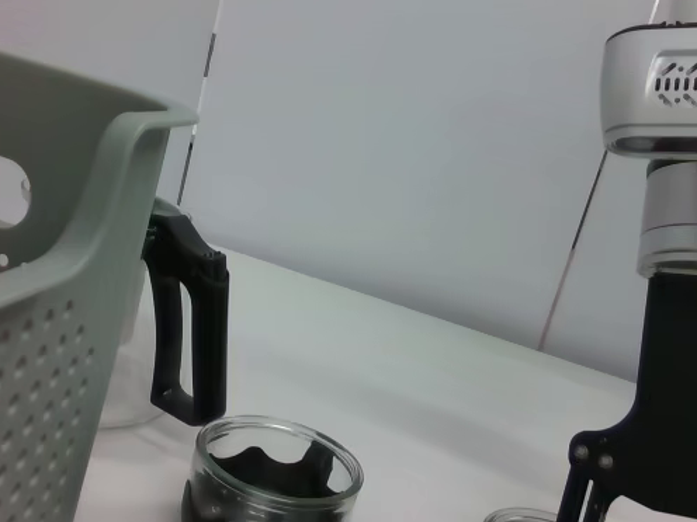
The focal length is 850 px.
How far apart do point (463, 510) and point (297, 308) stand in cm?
30.3

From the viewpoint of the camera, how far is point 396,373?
66.1cm

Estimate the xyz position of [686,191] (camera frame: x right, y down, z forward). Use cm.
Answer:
(13.5, -2.8, 35.3)

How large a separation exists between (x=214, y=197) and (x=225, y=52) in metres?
0.146

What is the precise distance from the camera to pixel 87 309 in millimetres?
241

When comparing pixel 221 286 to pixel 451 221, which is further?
pixel 451 221

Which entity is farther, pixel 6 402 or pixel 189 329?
pixel 189 329

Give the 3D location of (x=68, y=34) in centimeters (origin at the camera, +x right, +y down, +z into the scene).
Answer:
(-25.9, -21.0, 78.1)

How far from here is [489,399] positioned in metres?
0.665

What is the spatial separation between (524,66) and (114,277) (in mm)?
610

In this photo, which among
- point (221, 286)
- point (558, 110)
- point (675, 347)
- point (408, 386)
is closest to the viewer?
point (675, 347)

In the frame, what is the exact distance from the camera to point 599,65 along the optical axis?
2.548 ft

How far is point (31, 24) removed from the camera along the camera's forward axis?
2.475 feet

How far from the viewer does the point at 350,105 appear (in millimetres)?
828

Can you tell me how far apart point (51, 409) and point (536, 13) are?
651 millimetres

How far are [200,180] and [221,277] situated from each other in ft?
1.508

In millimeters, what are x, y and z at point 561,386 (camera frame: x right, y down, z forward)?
(179, 106, 739)

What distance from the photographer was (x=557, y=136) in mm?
795

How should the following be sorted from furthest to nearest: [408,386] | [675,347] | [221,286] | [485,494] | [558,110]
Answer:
[558,110] > [408,386] > [485,494] > [221,286] > [675,347]

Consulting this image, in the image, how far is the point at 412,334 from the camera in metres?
0.763

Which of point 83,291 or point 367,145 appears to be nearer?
point 83,291

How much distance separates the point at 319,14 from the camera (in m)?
0.816

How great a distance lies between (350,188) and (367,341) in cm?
19.2
